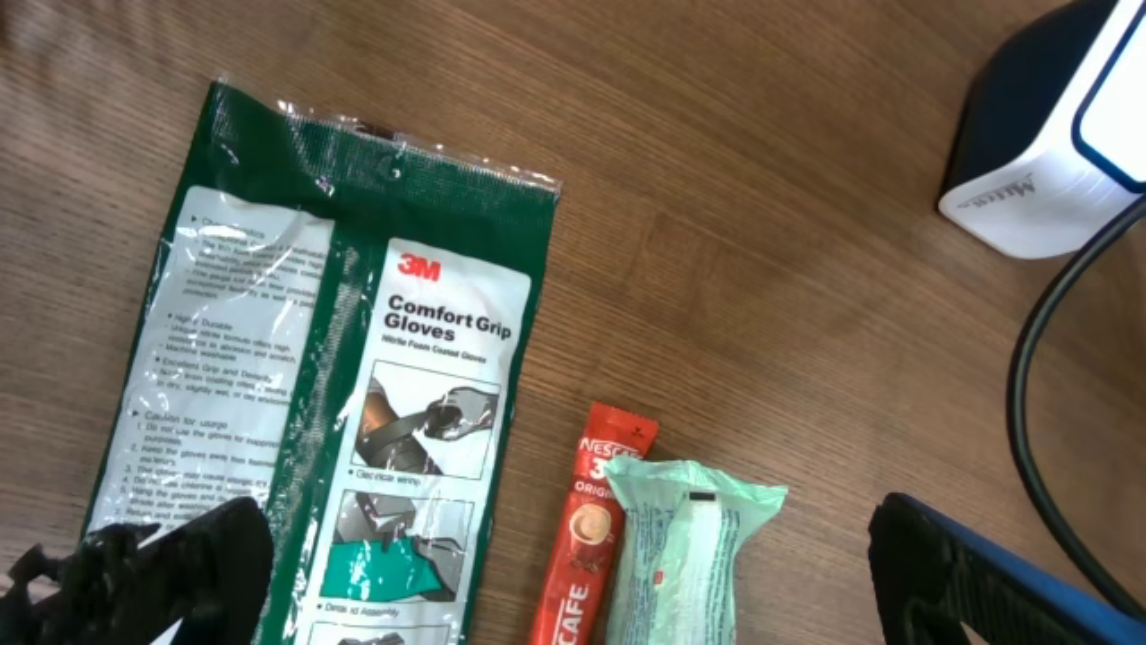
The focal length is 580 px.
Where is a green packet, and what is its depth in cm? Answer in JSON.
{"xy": [344, 289], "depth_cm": 21.2}
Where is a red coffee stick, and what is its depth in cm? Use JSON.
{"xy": [618, 432], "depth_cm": 25.2}
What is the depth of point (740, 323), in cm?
28.7
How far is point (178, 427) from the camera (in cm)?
19.3
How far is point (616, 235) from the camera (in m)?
0.267
